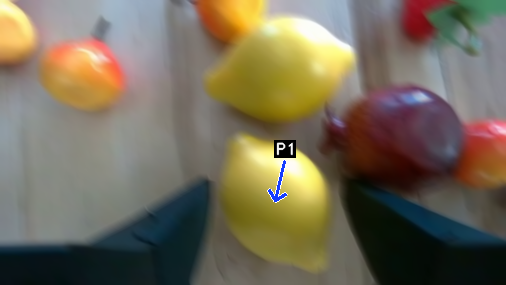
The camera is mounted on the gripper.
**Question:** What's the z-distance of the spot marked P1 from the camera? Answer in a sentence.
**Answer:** The z-distance from the camera to the spot marked P1 is 8.9 cm.

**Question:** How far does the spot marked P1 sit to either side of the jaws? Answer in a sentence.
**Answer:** The side offset from the fingertips to the spot marked P1 works out to 0.4 cm left.

